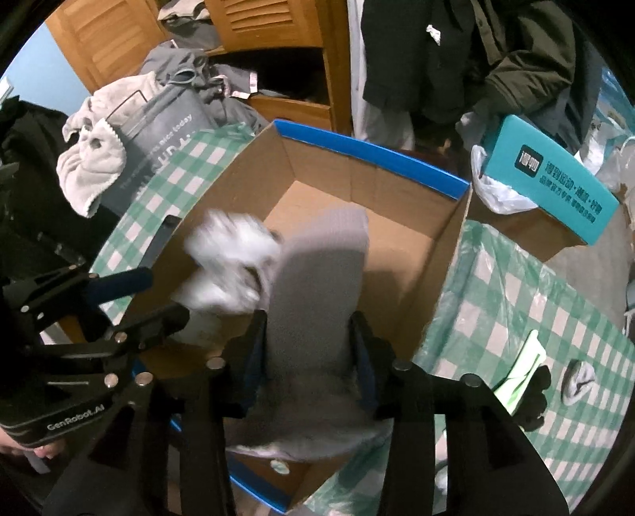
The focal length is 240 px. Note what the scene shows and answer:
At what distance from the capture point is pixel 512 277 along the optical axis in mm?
227

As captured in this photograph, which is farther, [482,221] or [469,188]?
[482,221]

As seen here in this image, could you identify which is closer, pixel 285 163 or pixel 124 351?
pixel 124 351

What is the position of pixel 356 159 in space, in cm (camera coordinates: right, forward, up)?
(5.1, 23.7, 10.1)

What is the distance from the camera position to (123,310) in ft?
1.018

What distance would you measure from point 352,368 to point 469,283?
20.7 cm

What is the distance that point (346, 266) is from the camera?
135 millimetres

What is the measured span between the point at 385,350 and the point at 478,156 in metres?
0.456

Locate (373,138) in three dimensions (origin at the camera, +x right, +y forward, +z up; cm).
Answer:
(19.3, 64.1, 34.5)

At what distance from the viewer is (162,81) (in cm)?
45.8

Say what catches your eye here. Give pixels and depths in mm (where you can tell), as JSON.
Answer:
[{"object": "small white sock", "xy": [577, 382]}, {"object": "box", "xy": [369, 146], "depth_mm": 210}, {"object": "grey sock", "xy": [318, 278], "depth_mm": 132}]

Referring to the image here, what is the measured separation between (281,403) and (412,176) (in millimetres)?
213

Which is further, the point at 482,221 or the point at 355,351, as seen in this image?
the point at 482,221

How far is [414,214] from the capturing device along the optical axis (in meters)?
0.257

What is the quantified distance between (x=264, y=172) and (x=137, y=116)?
0.356m

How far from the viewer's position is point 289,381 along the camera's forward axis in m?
0.100

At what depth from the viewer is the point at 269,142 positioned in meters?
0.264

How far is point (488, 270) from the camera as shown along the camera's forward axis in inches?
9.23
